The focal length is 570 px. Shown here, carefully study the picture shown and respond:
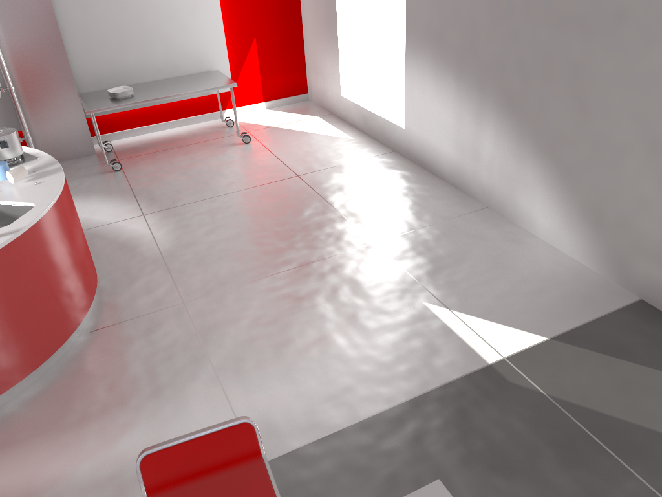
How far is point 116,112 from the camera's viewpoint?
6714 millimetres

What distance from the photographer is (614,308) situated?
11.8 feet

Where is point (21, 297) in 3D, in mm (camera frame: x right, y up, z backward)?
(-1694, -267, -3133)

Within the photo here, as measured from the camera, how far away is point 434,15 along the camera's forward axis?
4766 mm

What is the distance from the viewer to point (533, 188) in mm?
4279

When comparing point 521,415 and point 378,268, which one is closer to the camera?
point 521,415

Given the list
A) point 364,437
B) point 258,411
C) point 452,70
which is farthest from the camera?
point 452,70

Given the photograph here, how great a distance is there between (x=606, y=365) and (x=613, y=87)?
163 cm

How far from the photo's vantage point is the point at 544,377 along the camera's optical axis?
10.3 ft

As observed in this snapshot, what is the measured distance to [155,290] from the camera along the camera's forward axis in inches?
161

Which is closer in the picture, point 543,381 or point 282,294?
point 543,381

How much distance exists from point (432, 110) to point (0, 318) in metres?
3.78

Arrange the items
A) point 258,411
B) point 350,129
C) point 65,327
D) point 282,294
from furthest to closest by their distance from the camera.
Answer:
point 350,129, point 282,294, point 65,327, point 258,411

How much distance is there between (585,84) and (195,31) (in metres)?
4.43

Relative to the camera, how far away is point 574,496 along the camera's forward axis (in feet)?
8.27

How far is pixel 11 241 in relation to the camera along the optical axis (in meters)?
3.03

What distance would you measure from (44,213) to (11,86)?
3.05m

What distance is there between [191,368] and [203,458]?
157 centimetres

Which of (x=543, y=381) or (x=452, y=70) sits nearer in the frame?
(x=543, y=381)

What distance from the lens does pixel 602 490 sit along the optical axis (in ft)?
8.32

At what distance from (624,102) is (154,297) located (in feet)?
10.7

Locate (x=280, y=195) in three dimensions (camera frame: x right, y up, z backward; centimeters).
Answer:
(-46, 49, -528)

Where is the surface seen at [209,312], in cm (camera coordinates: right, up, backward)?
(-81, -42, -383)
